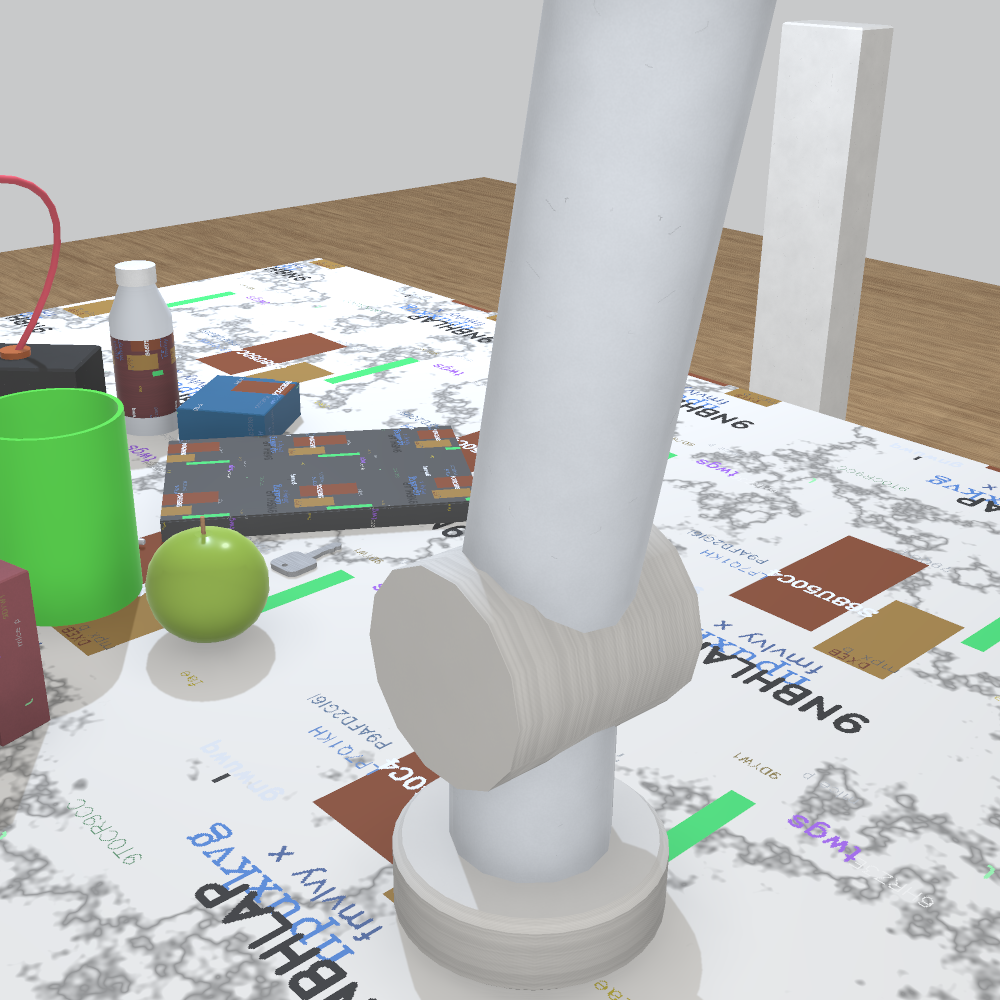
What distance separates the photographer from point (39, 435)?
2.645 feet

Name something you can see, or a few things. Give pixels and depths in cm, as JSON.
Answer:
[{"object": "key", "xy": [301, 560], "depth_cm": 84.1}, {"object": "book", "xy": [316, 481], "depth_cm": 92.9}]

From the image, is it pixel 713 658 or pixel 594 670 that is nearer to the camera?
pixel 594 670

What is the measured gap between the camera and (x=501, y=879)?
0.52m

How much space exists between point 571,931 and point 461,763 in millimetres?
78

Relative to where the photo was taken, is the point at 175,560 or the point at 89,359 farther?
the point at 89,359

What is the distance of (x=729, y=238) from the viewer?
5.80 metres

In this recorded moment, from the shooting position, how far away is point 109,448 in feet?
2.47

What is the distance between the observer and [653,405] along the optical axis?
1.403 ft

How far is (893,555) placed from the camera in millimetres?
866

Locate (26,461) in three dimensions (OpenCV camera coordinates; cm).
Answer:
(-25.8, -2.1, 72.7)

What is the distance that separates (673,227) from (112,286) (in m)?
4.85

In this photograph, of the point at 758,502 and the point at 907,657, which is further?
the point at 758,502

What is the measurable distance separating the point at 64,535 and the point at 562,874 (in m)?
0.38

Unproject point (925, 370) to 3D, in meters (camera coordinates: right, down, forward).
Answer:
(1.322, -0.402, 4.142)

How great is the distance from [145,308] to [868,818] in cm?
66.0

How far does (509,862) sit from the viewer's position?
0.52m

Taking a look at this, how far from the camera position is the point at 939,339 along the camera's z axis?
14.592ft
